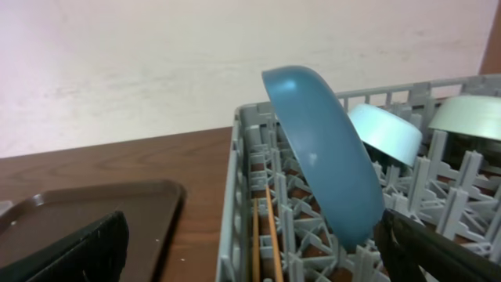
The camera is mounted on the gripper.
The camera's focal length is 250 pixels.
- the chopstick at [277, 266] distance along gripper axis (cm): 11.7
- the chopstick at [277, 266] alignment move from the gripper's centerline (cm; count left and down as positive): -3.0, +16.3
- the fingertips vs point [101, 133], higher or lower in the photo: lower
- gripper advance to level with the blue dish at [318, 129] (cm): 10.2
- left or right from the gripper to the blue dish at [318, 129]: right
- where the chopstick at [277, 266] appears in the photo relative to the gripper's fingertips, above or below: below
